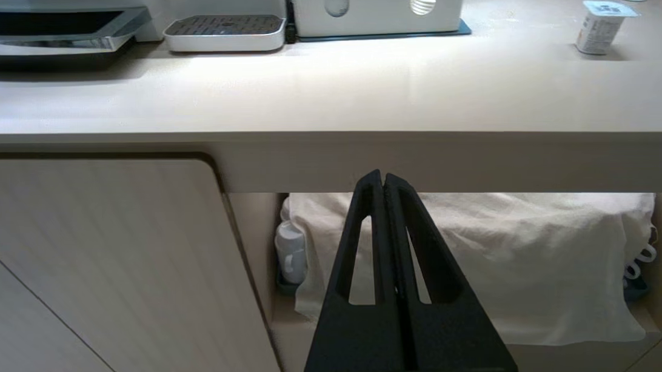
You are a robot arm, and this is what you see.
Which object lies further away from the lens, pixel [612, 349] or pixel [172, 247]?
pixel [612, 349]
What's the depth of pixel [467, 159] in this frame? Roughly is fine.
48 cm
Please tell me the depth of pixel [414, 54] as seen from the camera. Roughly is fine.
62 cm
